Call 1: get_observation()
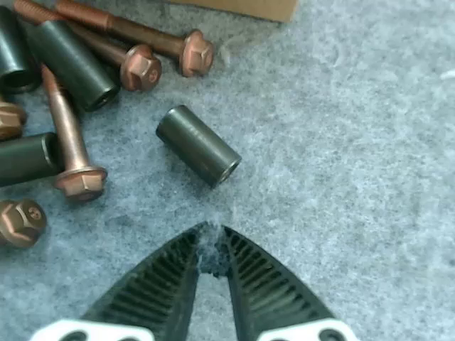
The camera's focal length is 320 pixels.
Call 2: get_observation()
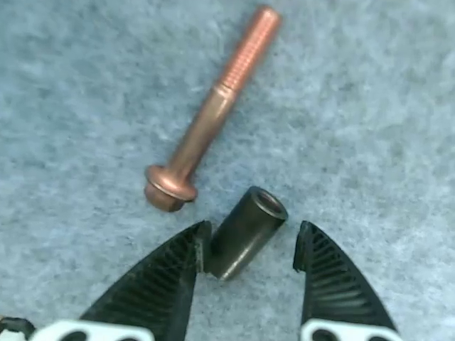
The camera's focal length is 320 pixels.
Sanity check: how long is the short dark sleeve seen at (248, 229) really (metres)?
0.037

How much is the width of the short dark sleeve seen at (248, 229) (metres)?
0.017

